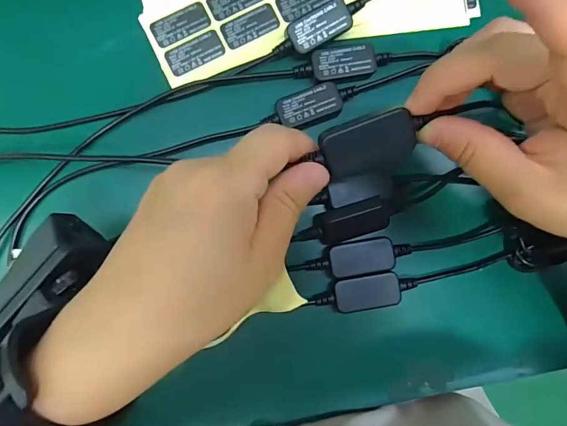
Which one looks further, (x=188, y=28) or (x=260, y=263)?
(x=188, y=28)

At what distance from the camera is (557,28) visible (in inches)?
4.26

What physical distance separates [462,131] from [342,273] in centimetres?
11.8

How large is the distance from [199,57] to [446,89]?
160 millimetres

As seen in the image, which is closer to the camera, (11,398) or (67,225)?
(11,398)

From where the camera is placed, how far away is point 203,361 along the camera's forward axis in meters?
0.265

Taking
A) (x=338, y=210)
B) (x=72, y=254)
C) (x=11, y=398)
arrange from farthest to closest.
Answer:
1. (x=338, y=210)
2. (x=72, y=254)
3. (x=11, y=398)

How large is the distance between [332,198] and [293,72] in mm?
88

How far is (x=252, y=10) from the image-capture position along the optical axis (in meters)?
0.252

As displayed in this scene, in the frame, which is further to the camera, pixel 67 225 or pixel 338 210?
pixel 338 210

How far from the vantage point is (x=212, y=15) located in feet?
0.818

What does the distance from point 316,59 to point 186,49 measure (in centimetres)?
8.6

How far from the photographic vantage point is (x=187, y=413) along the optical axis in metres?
0.250

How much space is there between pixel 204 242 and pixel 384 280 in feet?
0.489

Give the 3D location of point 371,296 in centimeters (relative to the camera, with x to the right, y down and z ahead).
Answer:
(5.6, 5.3, 25.0)

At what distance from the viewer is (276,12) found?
0.253 m

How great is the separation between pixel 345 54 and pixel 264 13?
60 millimetres

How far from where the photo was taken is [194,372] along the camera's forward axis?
26.1 centimetres

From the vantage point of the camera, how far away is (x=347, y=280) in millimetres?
250

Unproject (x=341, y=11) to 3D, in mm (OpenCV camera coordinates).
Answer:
(37, -130, 247)

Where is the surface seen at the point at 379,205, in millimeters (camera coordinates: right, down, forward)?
(61, -5, 247)

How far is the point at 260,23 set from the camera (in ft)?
0.830

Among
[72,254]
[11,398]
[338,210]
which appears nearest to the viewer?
[11,398]
